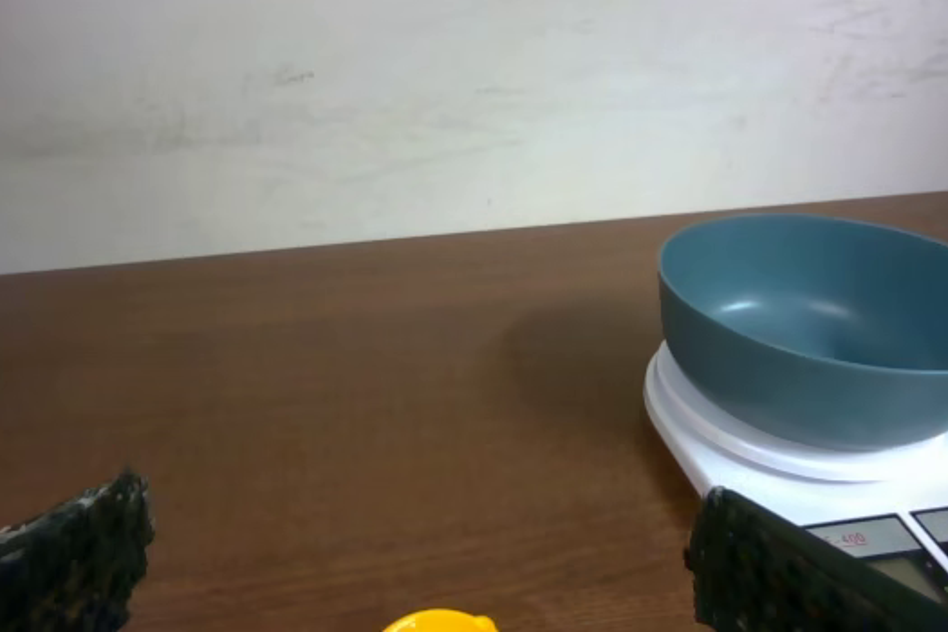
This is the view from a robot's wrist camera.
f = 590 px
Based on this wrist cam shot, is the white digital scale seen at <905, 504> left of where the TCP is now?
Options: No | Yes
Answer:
No
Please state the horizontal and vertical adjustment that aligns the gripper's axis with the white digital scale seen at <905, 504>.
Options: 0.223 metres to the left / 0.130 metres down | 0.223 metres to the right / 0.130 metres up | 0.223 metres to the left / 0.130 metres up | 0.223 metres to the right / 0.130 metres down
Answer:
0.223 metres to the right / 0.130 metres down
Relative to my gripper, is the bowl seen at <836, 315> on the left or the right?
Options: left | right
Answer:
right
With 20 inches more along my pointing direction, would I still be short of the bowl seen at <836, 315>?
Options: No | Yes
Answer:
No
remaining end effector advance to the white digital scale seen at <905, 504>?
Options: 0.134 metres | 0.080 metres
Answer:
0.134 metres
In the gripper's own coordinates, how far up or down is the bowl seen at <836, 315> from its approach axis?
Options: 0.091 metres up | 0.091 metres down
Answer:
0.091 metres down
